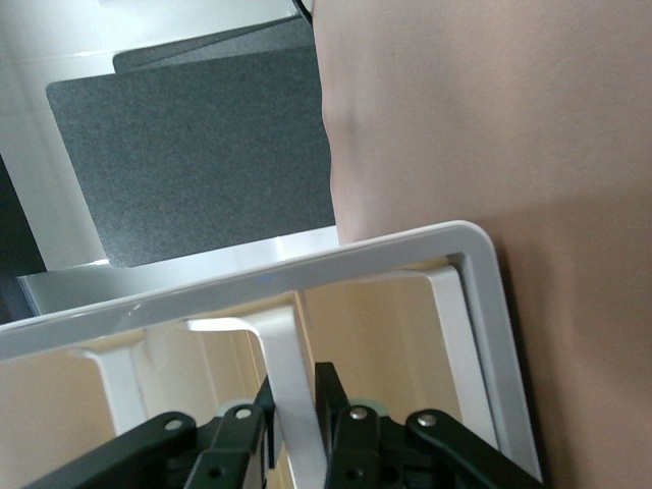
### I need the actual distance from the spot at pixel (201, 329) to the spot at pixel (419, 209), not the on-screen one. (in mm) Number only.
157

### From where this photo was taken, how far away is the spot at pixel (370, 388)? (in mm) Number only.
172

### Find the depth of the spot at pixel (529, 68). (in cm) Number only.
12.6

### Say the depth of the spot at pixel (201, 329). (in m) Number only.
0.144

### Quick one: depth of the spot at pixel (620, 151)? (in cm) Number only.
10.0

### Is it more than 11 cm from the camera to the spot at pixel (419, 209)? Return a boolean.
True

